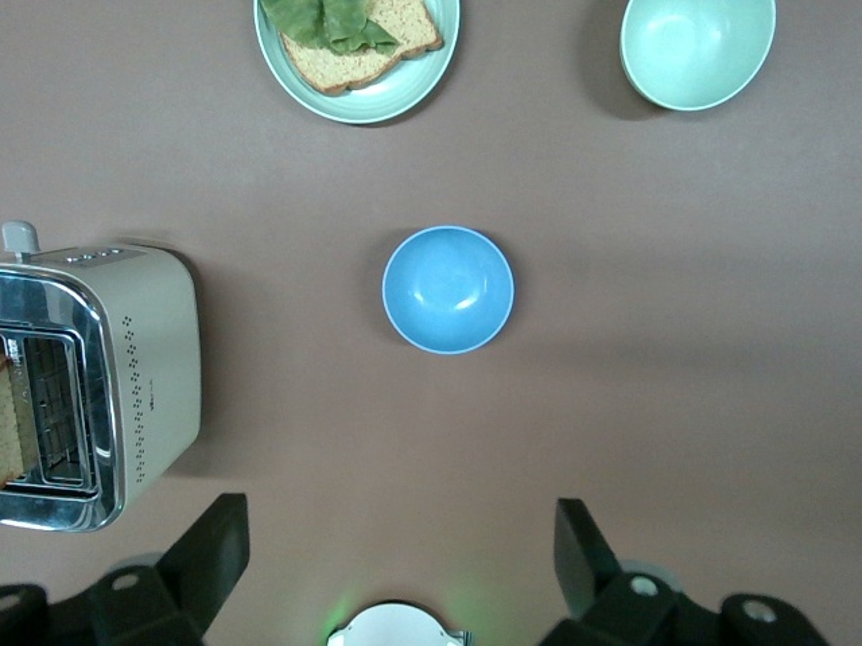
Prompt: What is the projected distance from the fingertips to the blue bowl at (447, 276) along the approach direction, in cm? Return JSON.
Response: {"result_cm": 42.5}

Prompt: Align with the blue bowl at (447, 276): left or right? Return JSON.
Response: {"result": "right"}

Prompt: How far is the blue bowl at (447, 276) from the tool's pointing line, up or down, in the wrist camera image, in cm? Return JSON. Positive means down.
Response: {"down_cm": -8.3}

